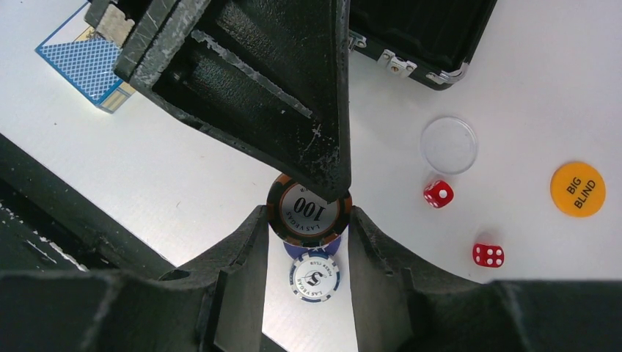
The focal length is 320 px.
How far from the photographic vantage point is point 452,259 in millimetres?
268

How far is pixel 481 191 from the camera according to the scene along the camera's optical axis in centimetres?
27.4

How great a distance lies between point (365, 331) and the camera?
0.302 feet

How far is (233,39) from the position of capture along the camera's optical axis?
0.09 m

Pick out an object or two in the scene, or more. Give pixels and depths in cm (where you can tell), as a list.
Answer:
- clear round disc [449,145]
- white-and-blue chip [314,277]: 25.1 cm

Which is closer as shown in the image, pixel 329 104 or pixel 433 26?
pixel 329 104

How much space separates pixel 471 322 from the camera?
4.0 cm

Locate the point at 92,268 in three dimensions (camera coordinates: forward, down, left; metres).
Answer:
(0.246, 0.072, 0.173)

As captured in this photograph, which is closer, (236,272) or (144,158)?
(236,272)

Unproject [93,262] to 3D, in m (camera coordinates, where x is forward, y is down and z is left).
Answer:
(0.248, 0.068, 0.175)

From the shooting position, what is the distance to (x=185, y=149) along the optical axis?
26.0cm

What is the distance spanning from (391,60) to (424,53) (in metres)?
0.03

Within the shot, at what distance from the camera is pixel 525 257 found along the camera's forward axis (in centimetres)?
27.2

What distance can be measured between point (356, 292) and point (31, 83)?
308mm

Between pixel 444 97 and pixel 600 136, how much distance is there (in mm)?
150

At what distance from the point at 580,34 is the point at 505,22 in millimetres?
73

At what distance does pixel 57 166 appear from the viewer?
0.25m

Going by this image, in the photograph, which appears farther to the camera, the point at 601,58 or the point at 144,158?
the point at 601,58
